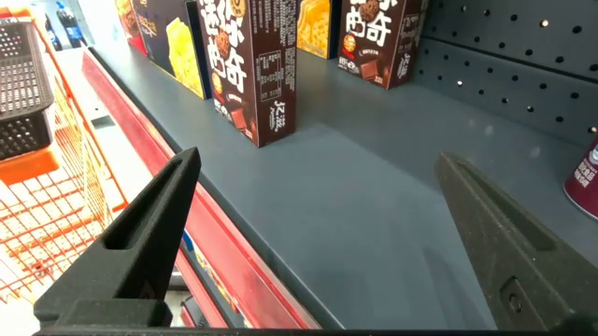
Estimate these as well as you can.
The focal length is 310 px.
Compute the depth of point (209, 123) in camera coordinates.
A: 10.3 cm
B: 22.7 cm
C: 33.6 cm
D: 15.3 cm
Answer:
C
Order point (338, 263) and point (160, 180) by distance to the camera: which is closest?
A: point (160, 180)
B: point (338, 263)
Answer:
A
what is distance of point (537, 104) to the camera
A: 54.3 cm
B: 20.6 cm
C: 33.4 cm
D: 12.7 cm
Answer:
C
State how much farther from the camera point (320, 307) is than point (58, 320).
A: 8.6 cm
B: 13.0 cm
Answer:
B
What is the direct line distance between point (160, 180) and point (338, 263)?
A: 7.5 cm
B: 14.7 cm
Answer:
B
